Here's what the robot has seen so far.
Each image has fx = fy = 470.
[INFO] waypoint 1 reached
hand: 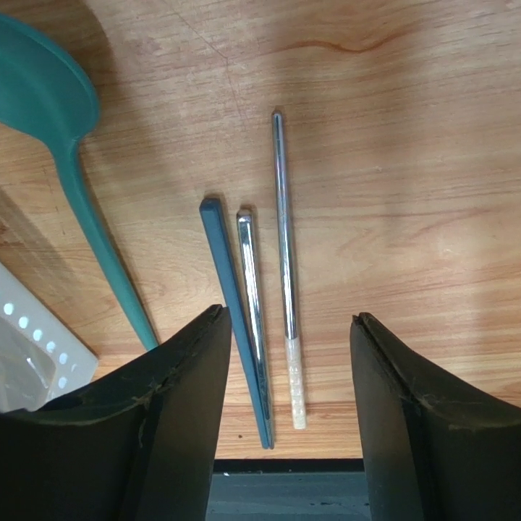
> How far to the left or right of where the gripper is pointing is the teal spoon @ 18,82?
About 7.6 cm left, I think.
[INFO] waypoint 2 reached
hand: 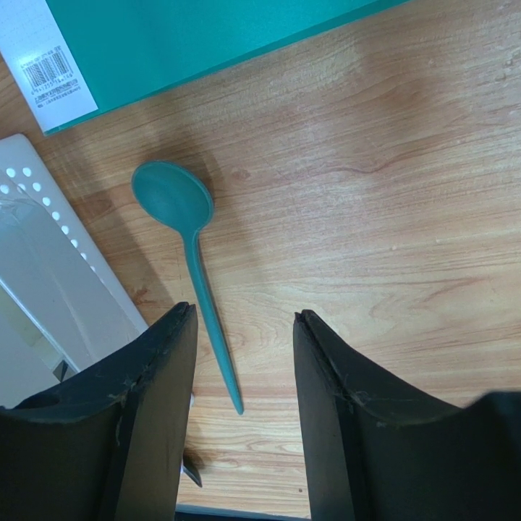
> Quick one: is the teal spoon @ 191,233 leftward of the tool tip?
yes
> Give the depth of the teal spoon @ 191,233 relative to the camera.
Looks like 24.5 cm.
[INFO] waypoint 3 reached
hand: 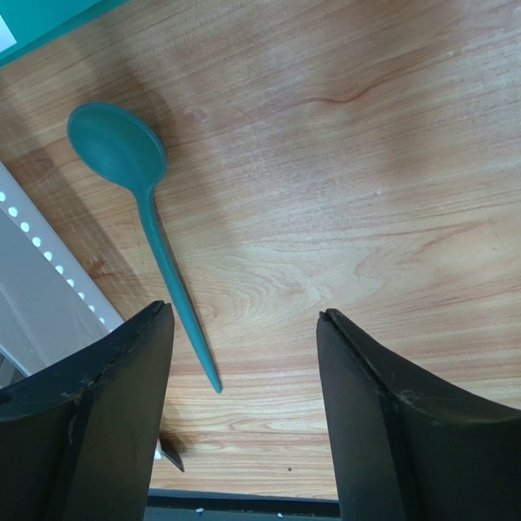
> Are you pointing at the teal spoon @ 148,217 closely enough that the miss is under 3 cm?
no
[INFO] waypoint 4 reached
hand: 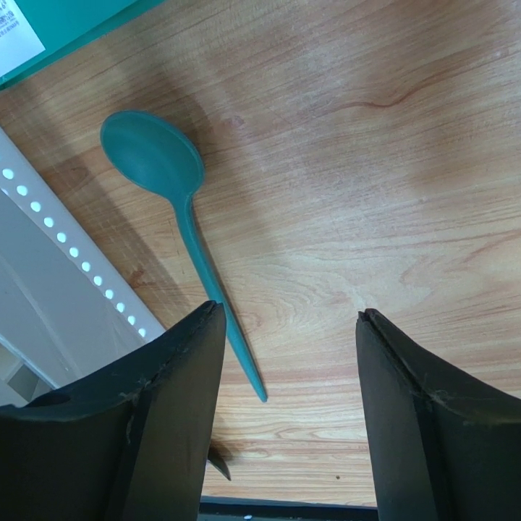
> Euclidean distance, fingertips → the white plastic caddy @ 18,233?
10.8 cm away.
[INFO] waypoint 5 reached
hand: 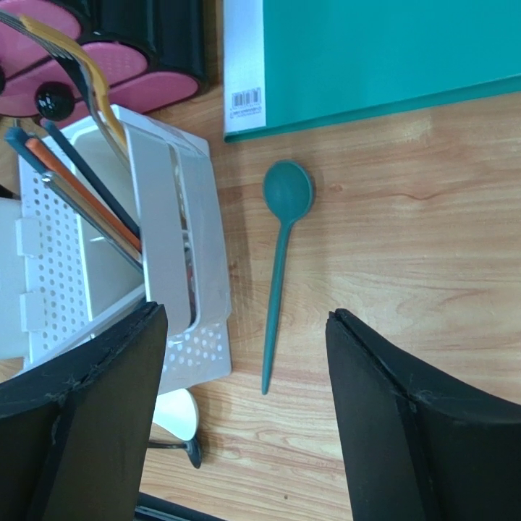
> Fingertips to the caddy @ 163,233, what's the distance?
It measures 13.2 cm.
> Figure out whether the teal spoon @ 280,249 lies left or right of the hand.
The answer is right.
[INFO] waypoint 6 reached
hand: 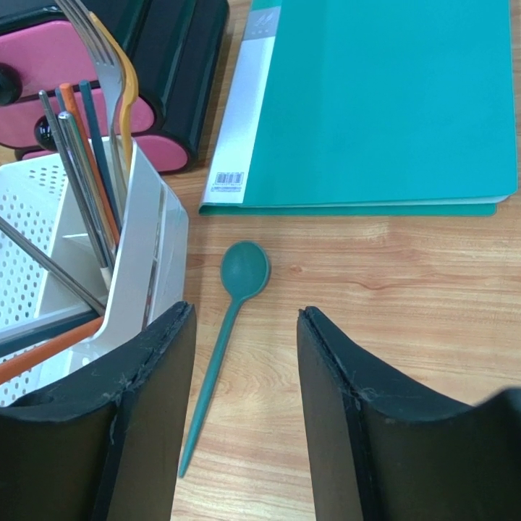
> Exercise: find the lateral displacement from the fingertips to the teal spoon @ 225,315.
Close to 1.5 cm left.
